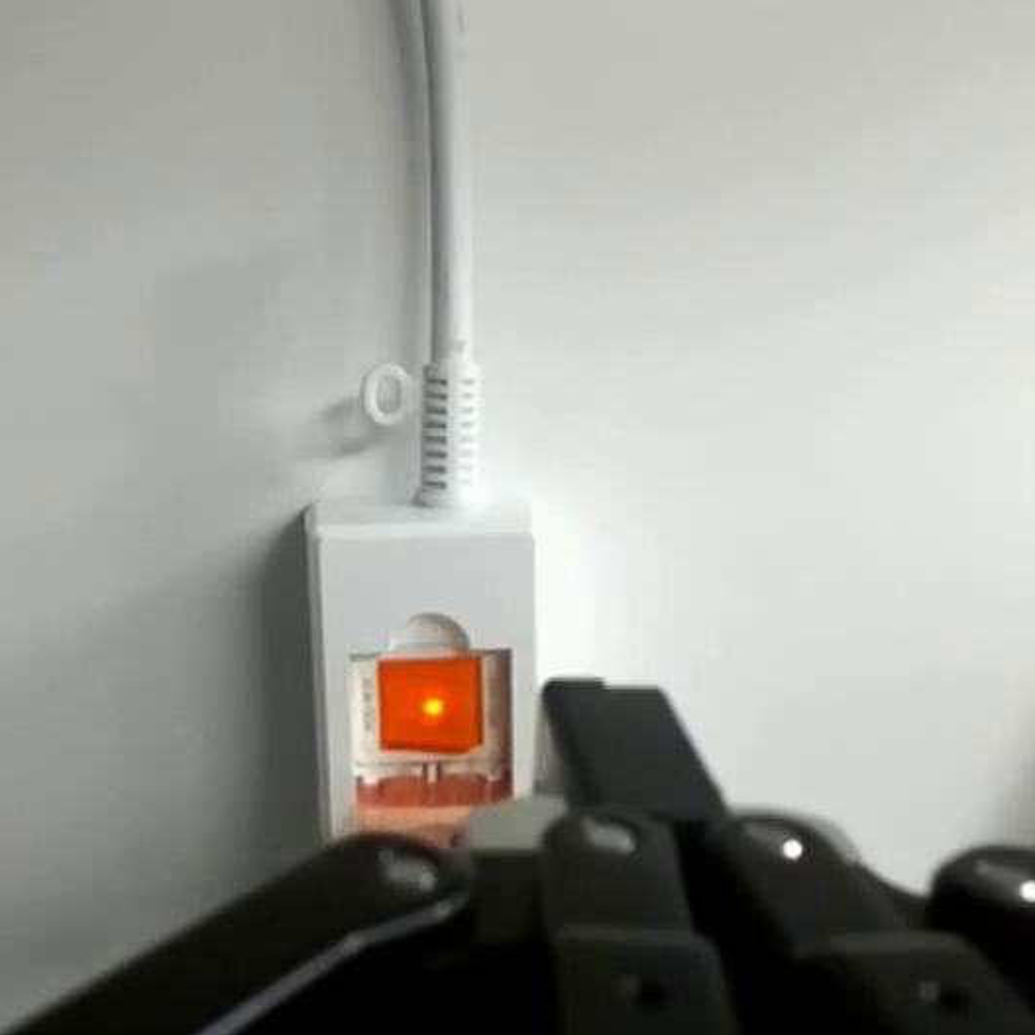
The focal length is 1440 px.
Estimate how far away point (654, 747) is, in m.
0.15
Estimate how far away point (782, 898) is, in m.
0.12
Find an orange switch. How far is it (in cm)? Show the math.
Pixel: (427, 684)
Endpoints: (380, 705), (482, 705)
Size in the image = 482 − 380 = 102 px
Real size ≈ 2.2 cm
Depth = focal length × real size ÷ size in the image = 1440 × 2.2 ÷ 102 = 31.1 cm
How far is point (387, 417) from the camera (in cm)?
31.8
